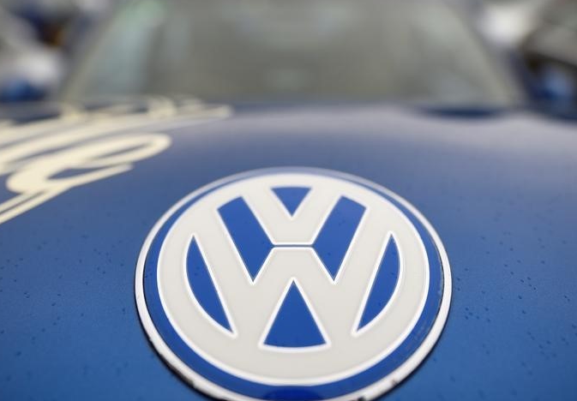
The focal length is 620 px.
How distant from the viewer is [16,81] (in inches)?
96.9

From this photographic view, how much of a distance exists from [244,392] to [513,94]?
156 centimetres

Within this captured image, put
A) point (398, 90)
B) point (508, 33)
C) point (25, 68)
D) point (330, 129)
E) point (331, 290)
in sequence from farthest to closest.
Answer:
point (508, 33)
point (25, 68)
point (398, 90)
point (330, 129)
point (331, 290)

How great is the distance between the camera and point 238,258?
3.13 ft

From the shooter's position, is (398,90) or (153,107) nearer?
(153,107)

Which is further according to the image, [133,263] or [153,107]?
[153,107]

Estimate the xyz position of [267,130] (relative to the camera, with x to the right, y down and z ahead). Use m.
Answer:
(-0.04, -0.15, 1.34)

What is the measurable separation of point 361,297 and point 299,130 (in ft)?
1.76

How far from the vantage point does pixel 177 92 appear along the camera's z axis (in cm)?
203

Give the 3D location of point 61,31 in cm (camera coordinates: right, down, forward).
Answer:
(-315, -235, 861)

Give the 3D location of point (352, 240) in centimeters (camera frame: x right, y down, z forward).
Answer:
(10, 6, 99)

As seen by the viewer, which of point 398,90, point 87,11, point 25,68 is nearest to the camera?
point 398,90

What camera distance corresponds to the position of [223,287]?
909 mm

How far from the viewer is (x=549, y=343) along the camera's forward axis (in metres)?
0.86

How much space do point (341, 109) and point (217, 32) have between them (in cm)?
86

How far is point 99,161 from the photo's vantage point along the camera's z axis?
1.25 metres

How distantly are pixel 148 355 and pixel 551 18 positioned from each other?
4976 millimetres

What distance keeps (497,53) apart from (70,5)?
31.4 feet

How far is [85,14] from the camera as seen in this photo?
2.48 m

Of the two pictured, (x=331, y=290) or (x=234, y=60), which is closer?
(x=331, y=290)

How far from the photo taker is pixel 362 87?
6.72 feet

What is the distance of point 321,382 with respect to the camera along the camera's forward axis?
2.58 ft

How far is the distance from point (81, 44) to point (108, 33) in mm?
104
